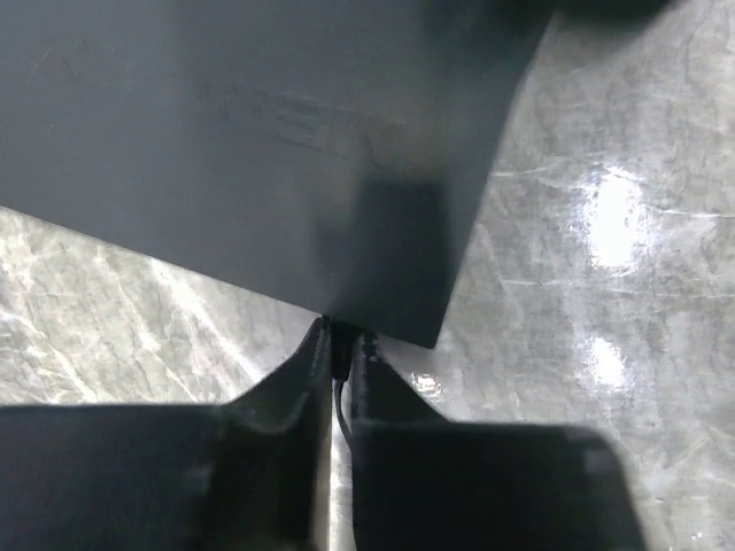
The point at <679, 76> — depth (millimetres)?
115 mm
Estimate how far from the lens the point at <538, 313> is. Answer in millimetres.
139 mm
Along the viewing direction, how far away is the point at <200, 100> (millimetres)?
115 mm
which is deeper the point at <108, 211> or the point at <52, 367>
the point at <52, 367>
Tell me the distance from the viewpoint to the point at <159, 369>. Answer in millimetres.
177 mm
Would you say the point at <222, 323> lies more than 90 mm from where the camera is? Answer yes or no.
yes
